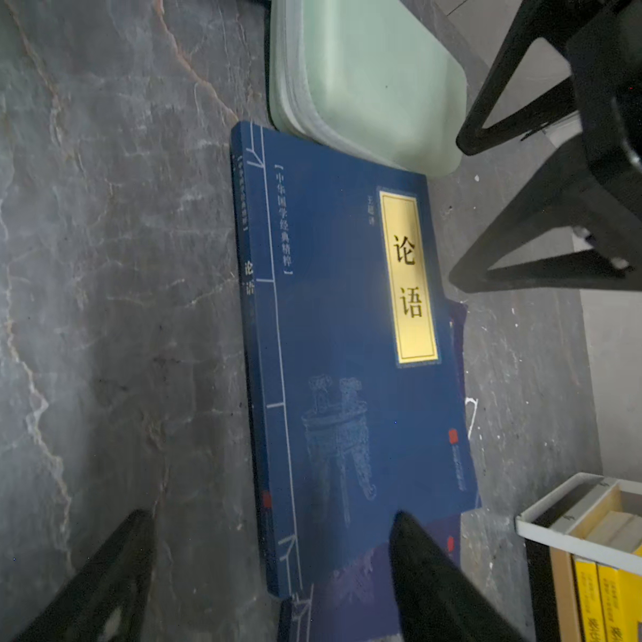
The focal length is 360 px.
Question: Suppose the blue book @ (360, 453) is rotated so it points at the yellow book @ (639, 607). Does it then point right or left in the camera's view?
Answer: right

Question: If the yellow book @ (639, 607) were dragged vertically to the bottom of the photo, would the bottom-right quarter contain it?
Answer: yes

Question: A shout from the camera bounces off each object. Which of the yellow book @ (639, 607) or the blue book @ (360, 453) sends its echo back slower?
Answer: the yellow book

